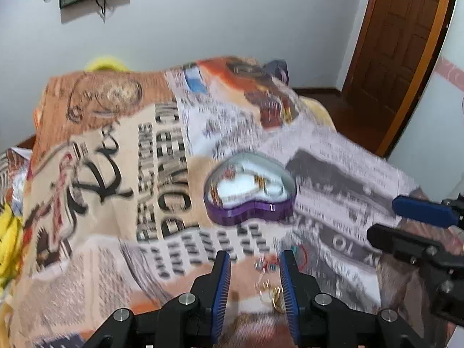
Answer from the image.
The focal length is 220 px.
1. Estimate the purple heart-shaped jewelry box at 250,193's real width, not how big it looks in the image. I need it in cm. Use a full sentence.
The estimated width of the purple heart-shaped jewelry box at 250,193 is 10.1 cm.
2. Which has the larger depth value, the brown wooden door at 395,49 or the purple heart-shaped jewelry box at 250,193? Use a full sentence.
When the brown wooden door at 395,49 and the purple heart-shaped jewelry box at 250,193 are compared by camera distance, the farther is the brown wooden door.
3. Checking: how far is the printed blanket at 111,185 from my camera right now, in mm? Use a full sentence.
Relative to the camera, the printed blanket at 111,185 sits at a depth of 235 mm.
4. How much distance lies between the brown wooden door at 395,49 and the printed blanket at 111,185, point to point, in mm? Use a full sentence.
The vector from the brown wooden door at 395,49 to the printed blanket at 111,185 has a length of 2048 mm.
